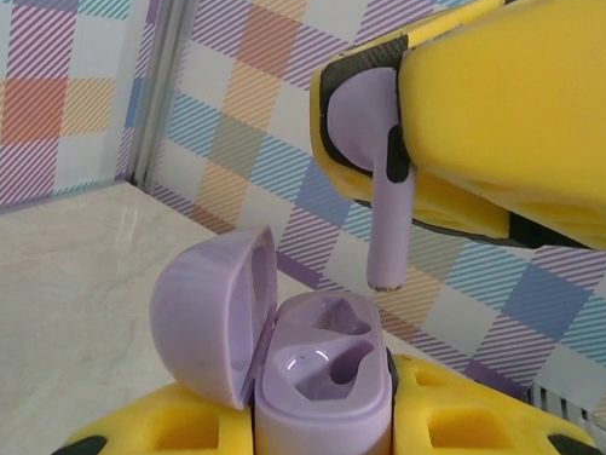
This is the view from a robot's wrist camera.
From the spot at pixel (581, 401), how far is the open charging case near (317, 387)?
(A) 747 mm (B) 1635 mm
A
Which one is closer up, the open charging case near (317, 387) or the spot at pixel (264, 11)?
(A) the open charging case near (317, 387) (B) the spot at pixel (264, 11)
A
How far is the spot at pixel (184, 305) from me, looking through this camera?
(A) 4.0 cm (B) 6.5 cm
B
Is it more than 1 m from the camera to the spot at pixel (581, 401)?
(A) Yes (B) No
B
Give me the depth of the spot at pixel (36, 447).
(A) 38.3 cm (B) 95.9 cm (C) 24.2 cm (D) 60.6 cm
A
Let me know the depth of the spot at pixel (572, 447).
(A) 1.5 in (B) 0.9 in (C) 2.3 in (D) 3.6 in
C
